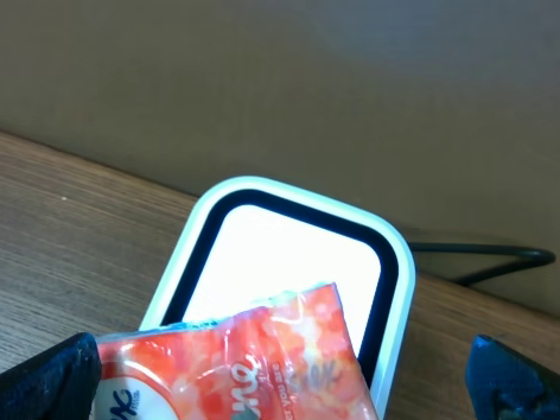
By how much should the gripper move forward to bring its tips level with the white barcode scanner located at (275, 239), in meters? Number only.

0.056

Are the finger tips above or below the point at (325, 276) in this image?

below

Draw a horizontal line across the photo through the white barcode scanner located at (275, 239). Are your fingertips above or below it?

below

